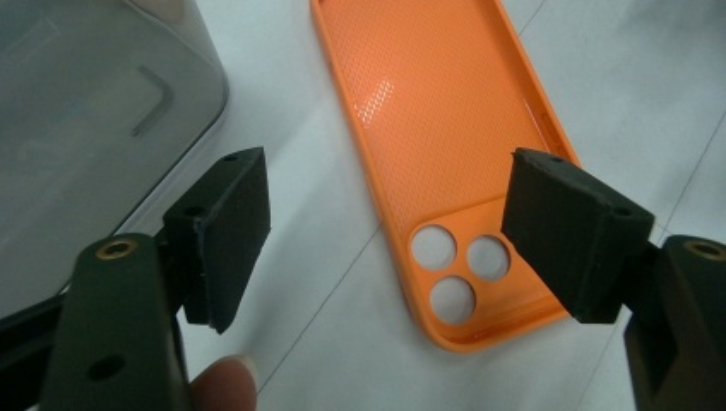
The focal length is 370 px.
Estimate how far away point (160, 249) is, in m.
0.07
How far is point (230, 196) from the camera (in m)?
0.08
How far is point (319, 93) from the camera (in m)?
0.15
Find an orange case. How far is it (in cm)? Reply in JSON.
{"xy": [442, 93], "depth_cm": 14.9}
